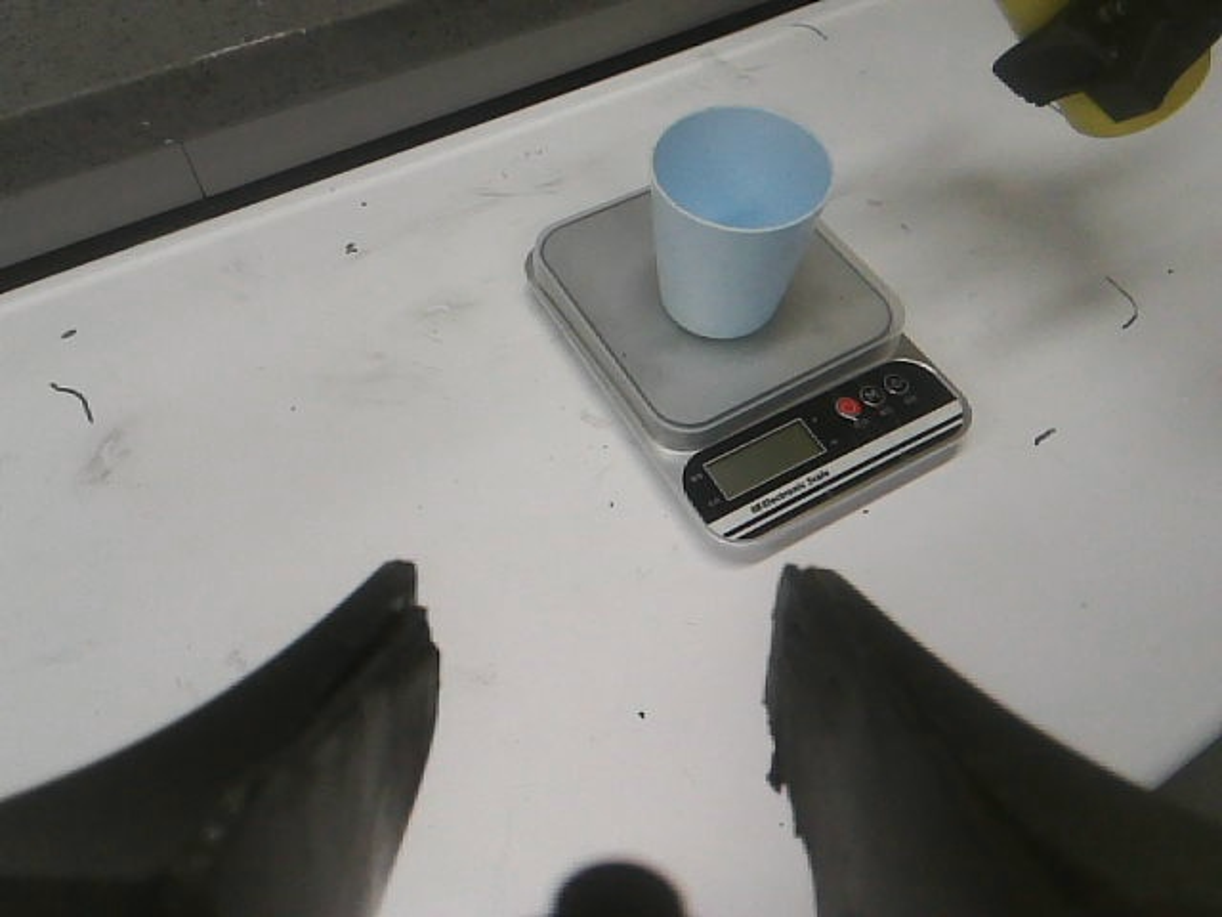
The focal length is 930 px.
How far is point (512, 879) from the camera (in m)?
0.340
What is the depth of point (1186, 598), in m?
0.408
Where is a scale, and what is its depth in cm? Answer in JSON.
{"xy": [778, 428], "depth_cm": 42.9}
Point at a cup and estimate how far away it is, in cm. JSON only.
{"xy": [739, 182], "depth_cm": 42.3}
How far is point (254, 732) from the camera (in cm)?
7.8
